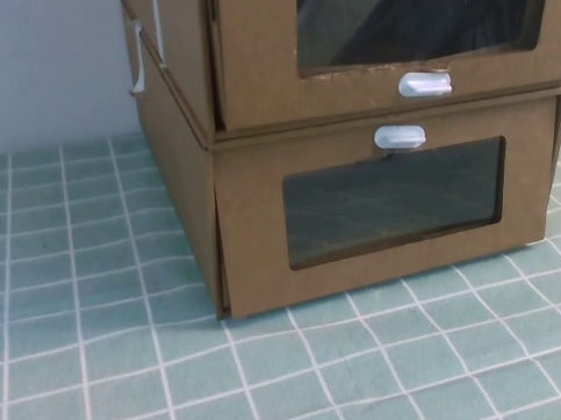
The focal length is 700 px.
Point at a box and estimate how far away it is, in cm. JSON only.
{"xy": [303, 214], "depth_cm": 48.5}
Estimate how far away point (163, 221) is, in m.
0.593
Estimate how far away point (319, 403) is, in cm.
43.8
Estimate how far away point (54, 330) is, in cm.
48.0
